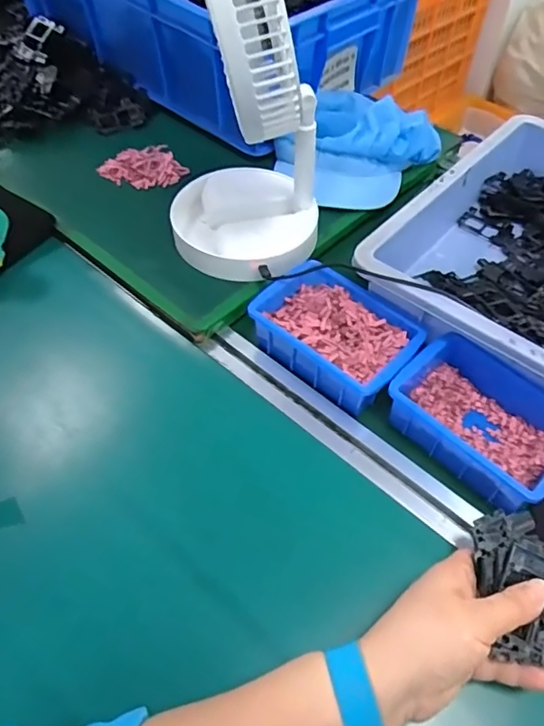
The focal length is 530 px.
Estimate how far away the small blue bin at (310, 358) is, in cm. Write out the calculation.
Edges: (268, 285), (394, 377)
Real span ≈ 15.1 cm
Span in pixels = √((394 - 268)² + (377 - 285)²) = 156 px
Distance = focal length · real span / span in pixels = 530 · 15.1 / 156 = 51.3 cm
